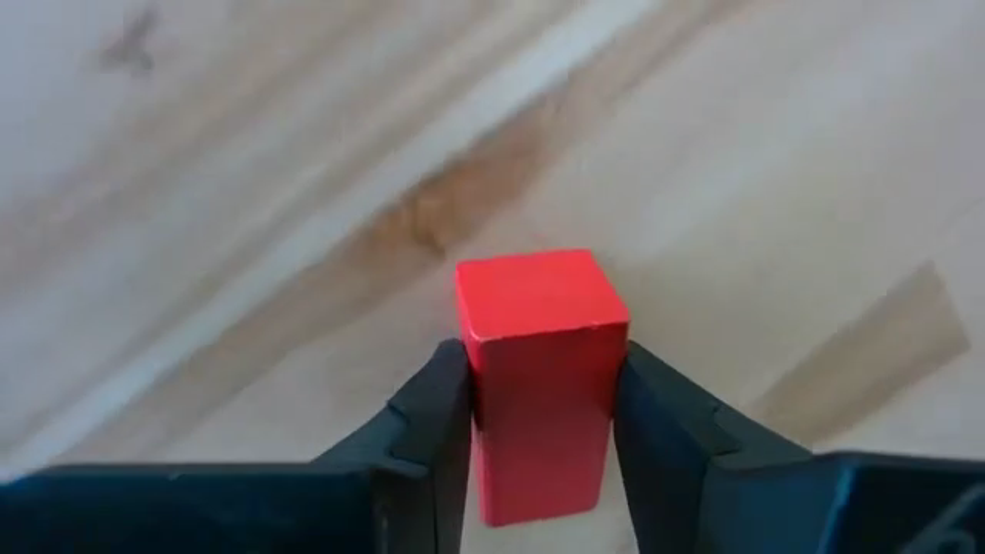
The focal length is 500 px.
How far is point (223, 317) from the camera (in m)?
0.10
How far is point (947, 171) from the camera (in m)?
0.13
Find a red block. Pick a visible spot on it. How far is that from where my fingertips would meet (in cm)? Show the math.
Where the fingertips would meet: at (542, 369), depth ≈ 11.0 cm
Red block: at (539, 310), depth ≈ 9.2 cm
Forward = object depth − fingertip depth = 9.2 − 11.0 = -1.8 cm
Right of the fingertips ≈ -0.2 cm
Down from the fingertips ≈ -1.4 cm
Straight-line distance = √(forward² + right² + down²) = √((-1.8)² + (-0.2)² + (-1.4)²) = 2.3 cm
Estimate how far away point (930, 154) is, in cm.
12.6
